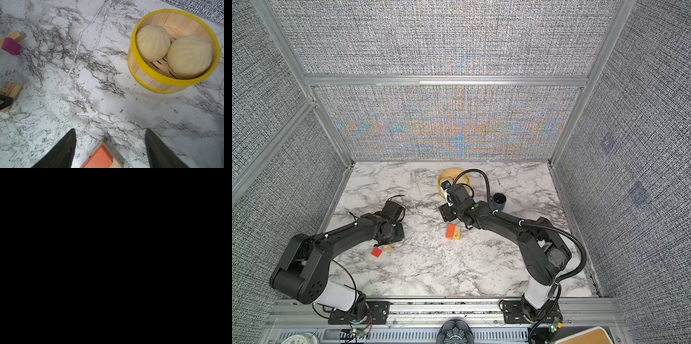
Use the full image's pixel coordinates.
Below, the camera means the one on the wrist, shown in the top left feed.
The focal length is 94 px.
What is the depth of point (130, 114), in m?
0.203
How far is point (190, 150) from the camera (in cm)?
18.0
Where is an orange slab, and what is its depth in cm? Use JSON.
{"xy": [99, 157], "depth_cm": 15.7}
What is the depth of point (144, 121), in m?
0.198
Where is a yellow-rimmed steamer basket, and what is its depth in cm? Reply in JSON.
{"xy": [174, 83], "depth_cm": 15.9}
